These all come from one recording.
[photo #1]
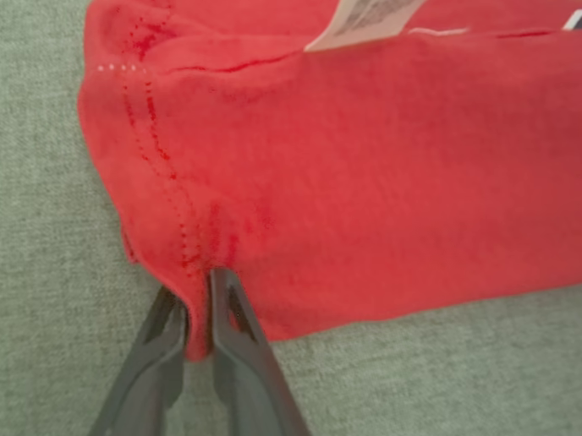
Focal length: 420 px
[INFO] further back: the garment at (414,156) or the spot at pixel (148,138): the garment at (414,156)
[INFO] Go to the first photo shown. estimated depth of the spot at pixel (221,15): 0.123m
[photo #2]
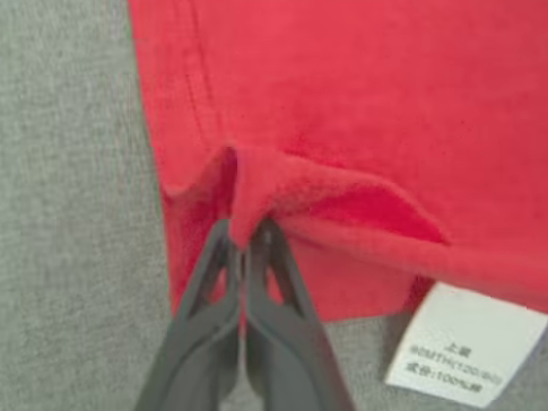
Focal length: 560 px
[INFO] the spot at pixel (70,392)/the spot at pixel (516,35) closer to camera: the spot at pixel (70,392)
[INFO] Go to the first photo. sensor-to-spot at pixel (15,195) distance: 0.090m
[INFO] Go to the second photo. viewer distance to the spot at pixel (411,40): 0.156m
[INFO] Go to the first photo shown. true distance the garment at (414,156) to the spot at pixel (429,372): 0.055m
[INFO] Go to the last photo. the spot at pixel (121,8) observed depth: 0.151m
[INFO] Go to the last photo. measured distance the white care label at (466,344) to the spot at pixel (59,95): 0.118m
